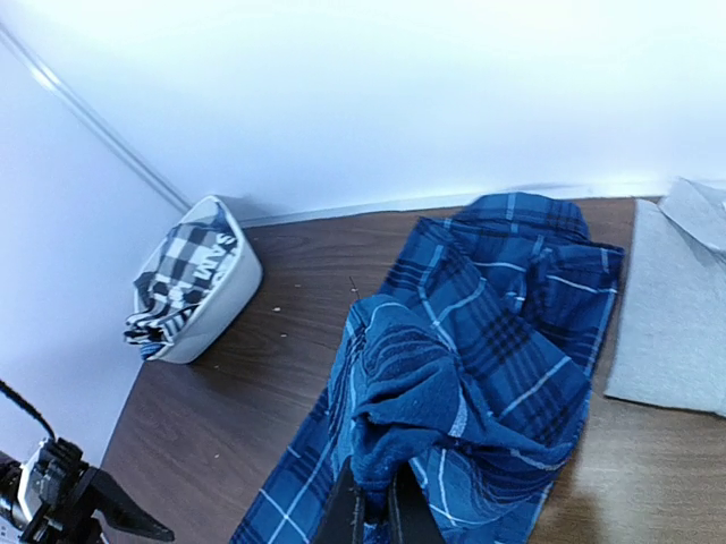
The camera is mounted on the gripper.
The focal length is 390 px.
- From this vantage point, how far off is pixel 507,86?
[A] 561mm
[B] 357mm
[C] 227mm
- B
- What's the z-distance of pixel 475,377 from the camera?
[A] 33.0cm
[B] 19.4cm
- A
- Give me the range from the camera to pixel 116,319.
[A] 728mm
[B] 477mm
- A
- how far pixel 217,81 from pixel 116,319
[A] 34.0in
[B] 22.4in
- B
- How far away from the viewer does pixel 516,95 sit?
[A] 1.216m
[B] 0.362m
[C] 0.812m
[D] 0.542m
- B
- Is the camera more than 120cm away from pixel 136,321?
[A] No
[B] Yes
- A
